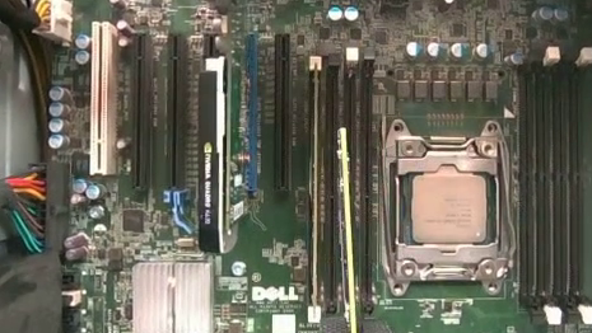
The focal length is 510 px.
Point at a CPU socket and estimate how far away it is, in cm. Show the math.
Location: (446, 183)
Endpoints: (447, 137), (447, 280)
Span in pixels = 280 - 137 = 143 px
Real span: about 8.3 cm
Distance from the camera = focal length * real span / span in pixels = 510 * 8.3 / 143 = 29.6 cm
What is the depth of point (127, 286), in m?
0.29
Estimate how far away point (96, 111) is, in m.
0.28
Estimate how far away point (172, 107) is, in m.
0.29
